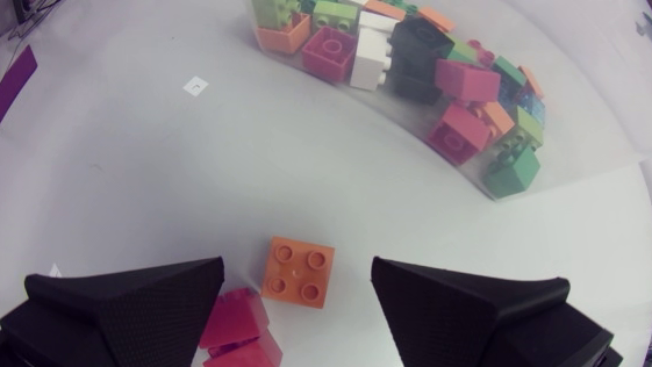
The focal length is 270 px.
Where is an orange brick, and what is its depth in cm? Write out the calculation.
Location: (300, 260)
Endpoints: (267, 266), (328, 278)
Size in the image = √((328 - 267)² + (278 - 266)²) = 62 px
Physical size ≈ 3.0 cm
Depth = focal length × physical size / size in the image = 270 × 3.0 / 62 = 13.1 cm
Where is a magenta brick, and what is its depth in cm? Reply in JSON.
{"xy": [328, 51], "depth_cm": 14.4}
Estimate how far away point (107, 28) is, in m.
0.227
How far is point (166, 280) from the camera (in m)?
0.065
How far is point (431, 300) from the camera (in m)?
0.064
